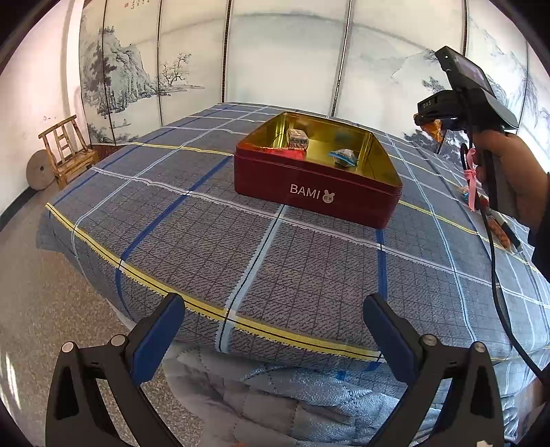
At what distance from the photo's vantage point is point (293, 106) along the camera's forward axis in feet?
2.541

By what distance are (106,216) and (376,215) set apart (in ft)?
0.944

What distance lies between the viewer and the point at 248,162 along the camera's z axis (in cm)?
19.7

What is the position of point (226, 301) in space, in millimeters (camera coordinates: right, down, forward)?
(-31, 45, 132)

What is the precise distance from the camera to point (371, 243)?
7.41 inches

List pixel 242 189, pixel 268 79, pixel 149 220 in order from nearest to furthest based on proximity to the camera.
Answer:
pixel 149 220
pixel 242 189
pixel 268 79

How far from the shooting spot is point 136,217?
0.181 m

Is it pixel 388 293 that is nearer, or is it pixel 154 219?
pixel 388 293

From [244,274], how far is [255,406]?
0.380 feet

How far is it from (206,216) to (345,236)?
0.437 ft

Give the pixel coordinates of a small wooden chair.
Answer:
[67, 151]

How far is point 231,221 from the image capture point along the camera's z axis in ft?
0.631

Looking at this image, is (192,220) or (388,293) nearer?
(388,293)

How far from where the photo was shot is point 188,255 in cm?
15.8

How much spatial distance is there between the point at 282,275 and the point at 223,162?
0.194m

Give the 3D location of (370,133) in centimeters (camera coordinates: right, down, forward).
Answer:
(18.1, -18.7, 33.4)

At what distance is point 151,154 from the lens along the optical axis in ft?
0.965

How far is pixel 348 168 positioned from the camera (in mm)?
308
